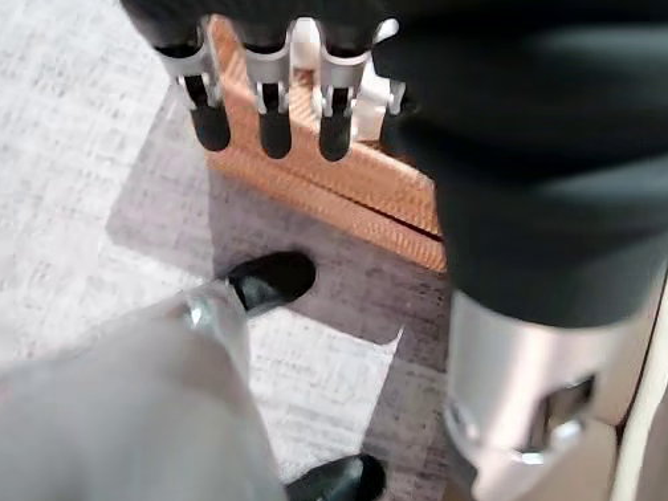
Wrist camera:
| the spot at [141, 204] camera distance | 52.5 centimetres |
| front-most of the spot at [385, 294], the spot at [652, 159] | the spot at [652, 159] |
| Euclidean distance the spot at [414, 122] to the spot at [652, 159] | 4.1 centimetres |
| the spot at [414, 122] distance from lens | 8.0 centimetres |
